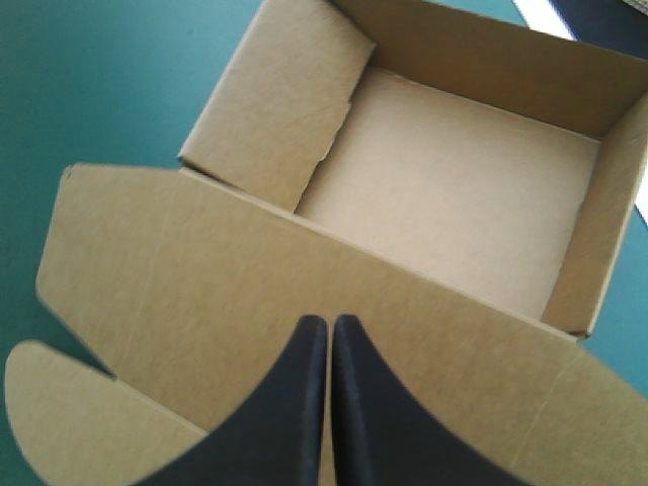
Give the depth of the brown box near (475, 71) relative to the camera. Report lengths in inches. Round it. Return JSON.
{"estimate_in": 16}
